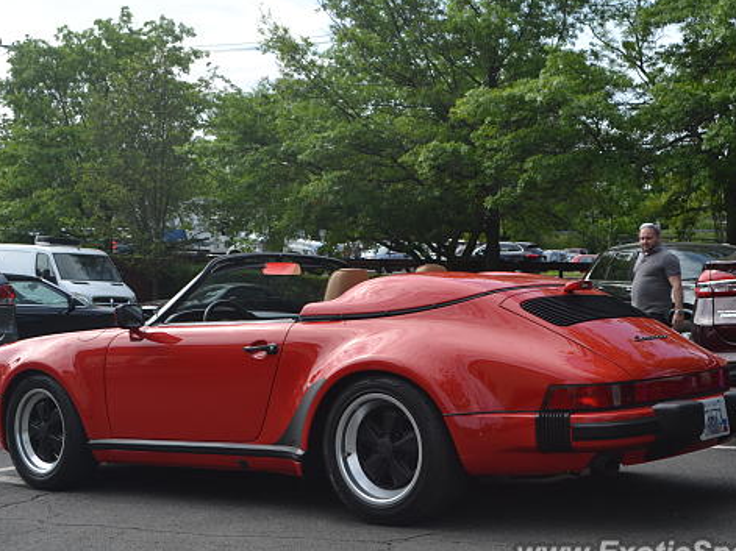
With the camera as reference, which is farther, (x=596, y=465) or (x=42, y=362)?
(x=42, y=362)

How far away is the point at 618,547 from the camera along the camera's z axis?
178 inches

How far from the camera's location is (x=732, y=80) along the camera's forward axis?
1935 cm

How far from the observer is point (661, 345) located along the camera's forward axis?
16.8 ft

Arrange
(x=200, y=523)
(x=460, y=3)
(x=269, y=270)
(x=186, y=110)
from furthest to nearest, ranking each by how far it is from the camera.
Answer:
(x=186, y=110), (x=460, y=3), (x=269, y=270), (x=200, y=523)

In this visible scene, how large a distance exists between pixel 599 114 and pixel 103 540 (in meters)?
17.0

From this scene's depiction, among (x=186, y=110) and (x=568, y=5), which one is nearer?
(x=568, y=5)

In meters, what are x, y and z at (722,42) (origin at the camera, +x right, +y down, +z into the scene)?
(6.21, -4.08, 19.64)

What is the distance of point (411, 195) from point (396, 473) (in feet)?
67.3

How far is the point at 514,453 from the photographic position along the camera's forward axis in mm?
4653

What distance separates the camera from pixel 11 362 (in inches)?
258

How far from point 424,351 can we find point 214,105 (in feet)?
80.2

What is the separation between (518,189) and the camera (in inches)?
871

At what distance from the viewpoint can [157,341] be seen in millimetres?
5928

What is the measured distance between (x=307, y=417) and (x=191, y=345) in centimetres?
88

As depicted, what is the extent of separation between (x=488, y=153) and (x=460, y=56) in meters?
3.33

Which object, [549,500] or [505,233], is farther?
[505,233]

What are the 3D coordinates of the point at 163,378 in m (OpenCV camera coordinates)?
(-1.05, 0.53, 5.83)

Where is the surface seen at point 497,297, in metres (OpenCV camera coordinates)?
(0.58, 0.10, 5.08)

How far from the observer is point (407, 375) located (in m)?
4.86

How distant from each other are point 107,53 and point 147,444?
117ft

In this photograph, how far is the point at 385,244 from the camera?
2846cm

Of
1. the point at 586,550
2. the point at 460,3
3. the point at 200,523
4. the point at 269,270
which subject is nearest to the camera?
the point at 586,550
